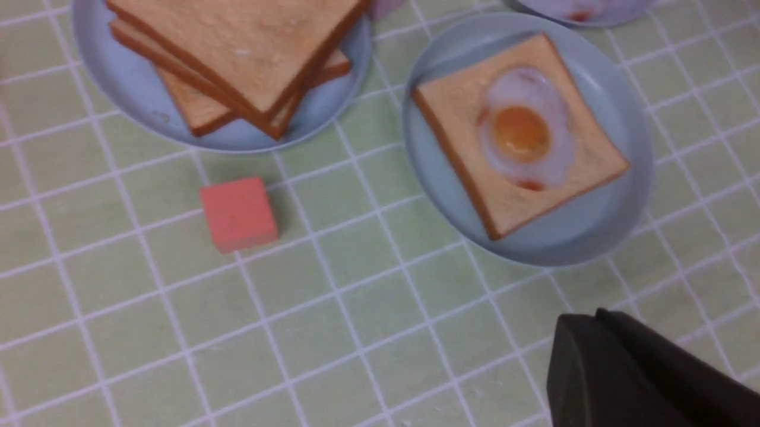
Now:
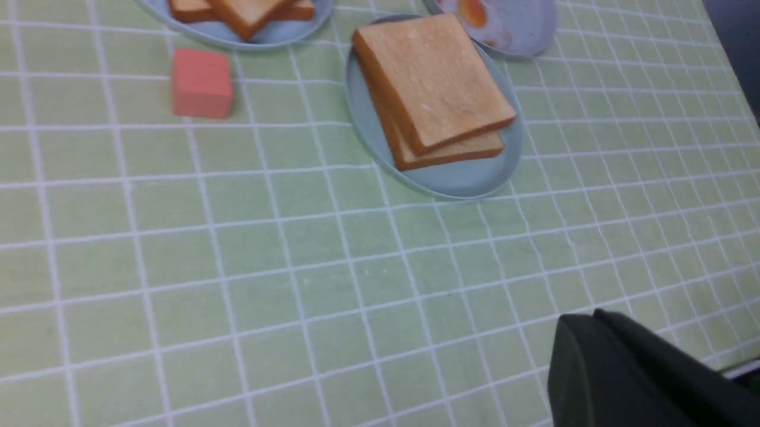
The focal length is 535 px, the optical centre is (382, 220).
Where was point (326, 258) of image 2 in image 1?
[424, 381]
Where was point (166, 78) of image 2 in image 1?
[203, 211]
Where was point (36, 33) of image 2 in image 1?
[57, 206]
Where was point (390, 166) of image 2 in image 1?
[483, 246]
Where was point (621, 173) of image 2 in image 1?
out of view
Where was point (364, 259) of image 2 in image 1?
[472, 374]
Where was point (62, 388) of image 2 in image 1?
out of view
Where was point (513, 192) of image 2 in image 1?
[650, 219]
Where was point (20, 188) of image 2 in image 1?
[82, 396]
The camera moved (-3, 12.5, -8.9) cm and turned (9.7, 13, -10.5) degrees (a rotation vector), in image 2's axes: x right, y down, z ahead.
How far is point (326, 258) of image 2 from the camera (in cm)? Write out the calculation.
Match in image 1: (424, 381)
Lens distortion: small
With the camera's turn undone = (424, 381) rotated by (-9.7, -13, 10.5) degrees = (259, 483)
Shift in y = 483 − 258 = 225 px
Pixels from centre = 483 − 220 = 263 px
Depth = (focal length × move down − pixels from centre × move ahead) / shift = (535 × 12.5 − 263 × (-8.9)) / 225 = (6687.5 − (-2340.7)) / 225 = 9028.2 / 225 = 40.1 cm
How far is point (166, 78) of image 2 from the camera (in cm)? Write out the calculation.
Match in image 1: (203, 211)
Lens distortion: small
With the camera's turn undone = (203, 211) rotated by (-9.7, -13, 10.5) degrees = (49, 258)
Shift in y = 258 − 78 = 180 px
Pixels from centre = 258 − 220 = 38 px
Depth = (focal length × move down − pixels from centre × move ahead) / shift = (535 × 12.5 − 38 × (-8.9)) / 180 = (6687.5 − (-338.2)) / 180 = 7025.7 / 180 = 39.0 cm
